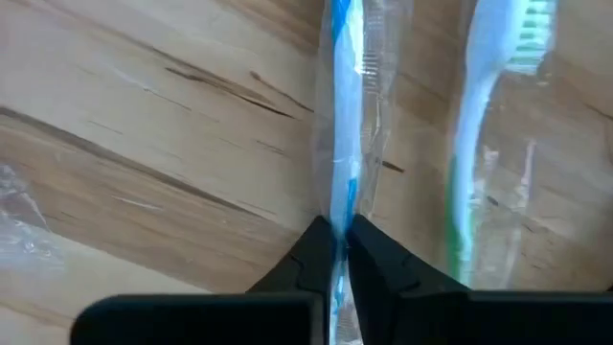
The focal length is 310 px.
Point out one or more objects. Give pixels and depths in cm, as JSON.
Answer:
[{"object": "blue wrapped toothbrush", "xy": [341, 114], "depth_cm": 7.7}, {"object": "green-and-white toothbrush", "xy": [465, 142], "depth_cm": 8.4}]

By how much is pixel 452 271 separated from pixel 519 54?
66mm

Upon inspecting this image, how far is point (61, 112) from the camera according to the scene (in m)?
0.087

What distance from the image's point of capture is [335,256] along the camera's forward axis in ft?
0.295

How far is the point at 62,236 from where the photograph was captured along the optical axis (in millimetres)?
105

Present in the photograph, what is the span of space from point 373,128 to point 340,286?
0.159ft

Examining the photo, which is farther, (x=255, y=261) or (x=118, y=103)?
(x=255, y=261)

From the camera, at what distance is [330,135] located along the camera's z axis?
0.082 m

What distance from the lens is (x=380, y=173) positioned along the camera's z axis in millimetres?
89

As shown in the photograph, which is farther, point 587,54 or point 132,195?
point 132,195

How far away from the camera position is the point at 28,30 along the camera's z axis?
78 mm

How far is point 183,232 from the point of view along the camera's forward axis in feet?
0.336

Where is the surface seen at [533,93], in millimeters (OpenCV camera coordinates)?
(56, -20, 77)

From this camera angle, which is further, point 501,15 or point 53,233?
point 53,233

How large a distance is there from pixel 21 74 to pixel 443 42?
4.34 inches

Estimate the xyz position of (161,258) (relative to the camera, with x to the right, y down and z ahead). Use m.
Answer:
(-0.053, 0.030, 0.108)

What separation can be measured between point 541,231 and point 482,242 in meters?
0.018

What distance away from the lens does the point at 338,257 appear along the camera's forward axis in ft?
0.300
